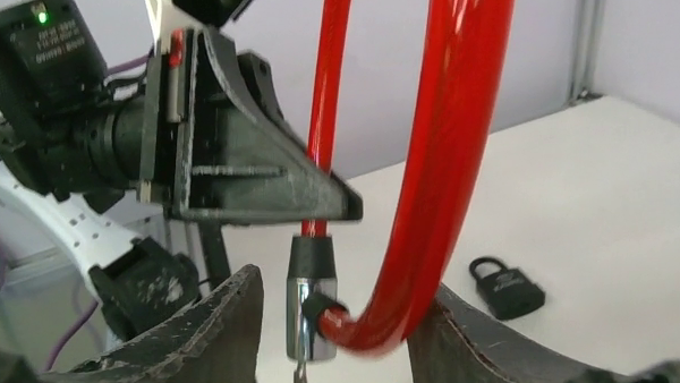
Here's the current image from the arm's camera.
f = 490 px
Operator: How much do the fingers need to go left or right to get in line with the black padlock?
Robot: right by 17.9 centimetres
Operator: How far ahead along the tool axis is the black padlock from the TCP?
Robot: 17.7 centimetres
